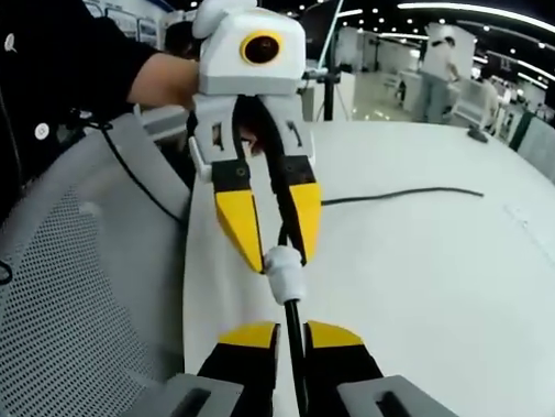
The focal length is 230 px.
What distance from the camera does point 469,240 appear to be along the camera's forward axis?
9.81 inches

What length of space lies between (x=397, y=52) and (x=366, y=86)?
5.160ft

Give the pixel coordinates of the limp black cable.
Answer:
[295, 347]

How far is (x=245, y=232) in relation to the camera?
133 mm

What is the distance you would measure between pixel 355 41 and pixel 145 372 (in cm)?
643.0

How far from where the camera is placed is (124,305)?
0.160 meters

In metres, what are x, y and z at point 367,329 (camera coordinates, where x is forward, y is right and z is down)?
(0.179, 0.081, 0.109)

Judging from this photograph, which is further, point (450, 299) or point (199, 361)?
point (450, 299)

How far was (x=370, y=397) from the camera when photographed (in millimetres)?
43

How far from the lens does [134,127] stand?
274 mm

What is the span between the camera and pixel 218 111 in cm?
15.3

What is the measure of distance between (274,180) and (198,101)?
3.24 inches

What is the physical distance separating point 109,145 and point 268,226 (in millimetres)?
221

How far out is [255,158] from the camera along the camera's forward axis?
441mm

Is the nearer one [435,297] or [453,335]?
[453,335]

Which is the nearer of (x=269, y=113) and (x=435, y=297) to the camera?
(x=269, y=113)

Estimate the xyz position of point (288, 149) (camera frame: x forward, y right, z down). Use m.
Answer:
(0.159, 0.008, -0.042)

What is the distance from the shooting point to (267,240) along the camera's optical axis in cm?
27.3
